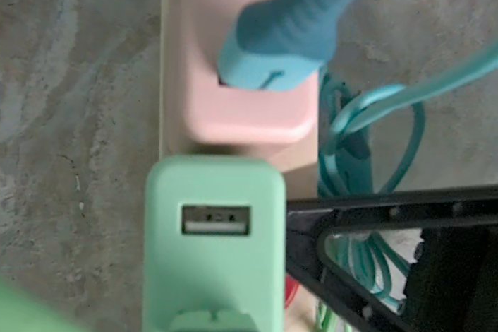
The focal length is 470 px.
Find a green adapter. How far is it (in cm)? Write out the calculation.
Pixel: (215, 197)
Edge pixels: (144, 275), (284, 278)
Size in the image = √((284 - 144)² + (278 - 275)²) = 140 px
Physical size ≈ 2.5 cm
Depth = focal length × physical size / size in the image = 470 × 2.5 / 140 = 8.4 cm
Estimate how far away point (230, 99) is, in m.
0.095
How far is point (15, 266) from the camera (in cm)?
17.4
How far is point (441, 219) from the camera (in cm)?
13.3
